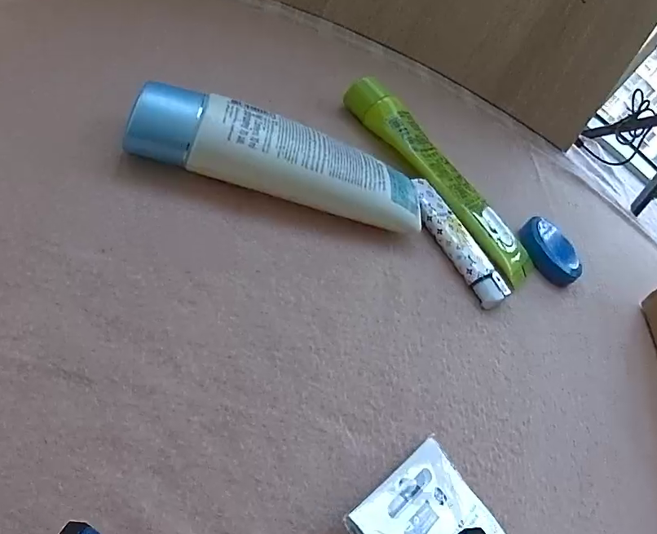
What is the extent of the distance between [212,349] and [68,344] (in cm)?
4.9

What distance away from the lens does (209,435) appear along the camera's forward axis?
0.146 m

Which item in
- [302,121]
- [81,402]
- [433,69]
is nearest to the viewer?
[81,402]

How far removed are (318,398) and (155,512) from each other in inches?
2.77

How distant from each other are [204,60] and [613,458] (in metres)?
0.330

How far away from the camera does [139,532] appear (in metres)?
0.118

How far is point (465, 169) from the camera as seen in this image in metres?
0.338

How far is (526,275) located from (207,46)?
244 mm

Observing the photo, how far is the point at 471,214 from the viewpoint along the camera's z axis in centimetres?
27.6

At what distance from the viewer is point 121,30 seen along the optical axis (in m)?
0.281

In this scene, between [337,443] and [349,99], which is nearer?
[337,443]

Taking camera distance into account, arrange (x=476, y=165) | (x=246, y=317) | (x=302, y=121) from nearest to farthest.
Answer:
(x=246, y=317)
(x=302, y=121)
(x=476, y=165)

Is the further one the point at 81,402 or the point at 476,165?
the point at 476,165

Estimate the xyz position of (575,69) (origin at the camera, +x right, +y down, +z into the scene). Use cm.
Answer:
(24.6, -21.0, 43.5)

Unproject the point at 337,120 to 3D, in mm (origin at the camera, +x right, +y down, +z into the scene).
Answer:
(7, -91, 300)

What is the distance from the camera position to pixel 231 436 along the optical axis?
149 millimetres

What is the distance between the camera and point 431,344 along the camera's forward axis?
214 mm

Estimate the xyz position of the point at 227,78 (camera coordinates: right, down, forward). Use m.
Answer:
(-0.056, -0.115, 0.283)

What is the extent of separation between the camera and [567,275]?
0.296 meters

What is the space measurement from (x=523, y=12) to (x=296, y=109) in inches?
10.98

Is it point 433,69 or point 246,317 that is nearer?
point 246,317

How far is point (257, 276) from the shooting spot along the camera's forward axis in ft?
0.638

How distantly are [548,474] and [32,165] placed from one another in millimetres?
264
